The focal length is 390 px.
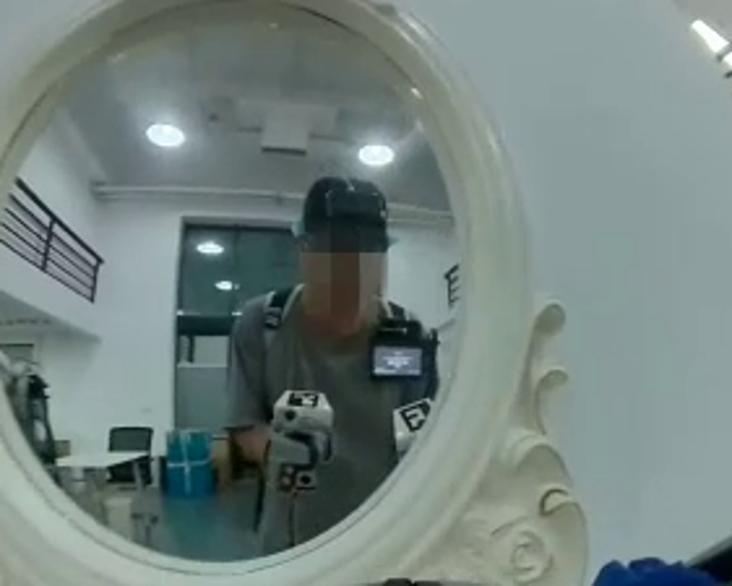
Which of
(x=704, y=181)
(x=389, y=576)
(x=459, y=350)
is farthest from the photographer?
(x=704, y=181)

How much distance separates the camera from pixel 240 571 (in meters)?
0.236

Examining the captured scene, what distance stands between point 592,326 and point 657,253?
175 mm

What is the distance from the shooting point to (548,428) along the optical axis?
0.302 m

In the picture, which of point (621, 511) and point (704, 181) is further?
point (704, 181)

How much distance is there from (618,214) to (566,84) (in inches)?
7.52

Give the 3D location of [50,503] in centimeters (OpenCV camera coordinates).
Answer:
(-24.5, 14.3, 23.0)

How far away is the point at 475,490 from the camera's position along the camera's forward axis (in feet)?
0.890

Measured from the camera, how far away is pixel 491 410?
0.290 meters

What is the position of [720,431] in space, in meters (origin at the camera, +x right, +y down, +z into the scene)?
(0.494, 0.167, 0.396)

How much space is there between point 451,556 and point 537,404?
14.9cm

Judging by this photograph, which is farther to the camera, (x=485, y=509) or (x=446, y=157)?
(x=446, y=157)

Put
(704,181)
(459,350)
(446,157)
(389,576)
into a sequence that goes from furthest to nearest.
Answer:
(704,181)
(446,157)
(459,350)
(389,576)

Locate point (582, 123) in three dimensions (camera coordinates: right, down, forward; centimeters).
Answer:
(26.7, -23.0, 46.2)

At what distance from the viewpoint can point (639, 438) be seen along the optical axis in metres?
0.357

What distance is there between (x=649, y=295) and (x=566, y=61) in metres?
0.344

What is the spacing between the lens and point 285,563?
240 mm

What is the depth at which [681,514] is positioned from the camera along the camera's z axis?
34.2 cm

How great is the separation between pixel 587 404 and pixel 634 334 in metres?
0.116

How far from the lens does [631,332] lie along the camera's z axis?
39.3 centimetres

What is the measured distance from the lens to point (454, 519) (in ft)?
0.861

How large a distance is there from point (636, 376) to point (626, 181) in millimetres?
259

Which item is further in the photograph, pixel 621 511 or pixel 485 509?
pixel 621 511
